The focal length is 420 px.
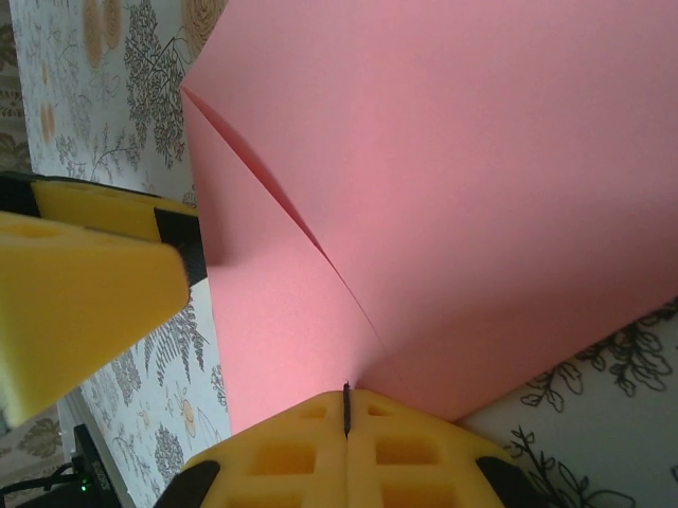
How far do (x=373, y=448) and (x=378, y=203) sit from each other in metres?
0.044

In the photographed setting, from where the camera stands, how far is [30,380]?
7.4cm

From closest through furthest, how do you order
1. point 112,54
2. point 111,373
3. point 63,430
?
1. point 112,54
2. point 111,373
3. point 63,430

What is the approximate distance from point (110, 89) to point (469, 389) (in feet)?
0.751

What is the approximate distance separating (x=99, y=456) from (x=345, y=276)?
0.444 m

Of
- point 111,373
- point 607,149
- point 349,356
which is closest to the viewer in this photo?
point 607,149

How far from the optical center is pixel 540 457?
0.213 ft

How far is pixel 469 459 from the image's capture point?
62 mm

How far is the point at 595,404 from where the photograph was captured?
58 mm

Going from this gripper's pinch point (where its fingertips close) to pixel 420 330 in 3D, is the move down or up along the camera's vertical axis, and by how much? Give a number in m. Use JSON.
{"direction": "up", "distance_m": 0.021}

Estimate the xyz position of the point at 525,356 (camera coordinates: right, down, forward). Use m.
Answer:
(0.029, 0.016, 0.064)

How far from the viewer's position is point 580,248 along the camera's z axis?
0.185ft

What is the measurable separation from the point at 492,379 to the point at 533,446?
0.012m

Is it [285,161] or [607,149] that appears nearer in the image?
[607,149]

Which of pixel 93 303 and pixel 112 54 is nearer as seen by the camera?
pixel 93 303

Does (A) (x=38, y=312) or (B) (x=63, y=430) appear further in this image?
(B) (x=63, y=430)

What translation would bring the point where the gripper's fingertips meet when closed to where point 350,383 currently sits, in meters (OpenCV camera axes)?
(0.001, -0.006, 0.001)

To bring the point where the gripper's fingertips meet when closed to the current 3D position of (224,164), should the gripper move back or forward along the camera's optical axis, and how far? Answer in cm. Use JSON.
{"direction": "forward", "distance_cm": 2.4}

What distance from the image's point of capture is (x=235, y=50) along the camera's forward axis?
0.107 meters

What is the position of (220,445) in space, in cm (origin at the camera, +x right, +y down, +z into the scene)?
(-2.0, 3.1, 6.8)

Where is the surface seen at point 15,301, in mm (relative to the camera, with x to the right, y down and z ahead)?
(-57, 8, 72)

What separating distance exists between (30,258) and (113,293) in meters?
0.016

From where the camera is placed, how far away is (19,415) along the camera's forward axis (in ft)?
0.242

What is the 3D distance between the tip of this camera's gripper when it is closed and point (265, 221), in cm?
5.1

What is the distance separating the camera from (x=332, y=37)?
8.3cm

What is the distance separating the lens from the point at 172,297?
93 mm

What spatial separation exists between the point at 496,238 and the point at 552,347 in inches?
0.72
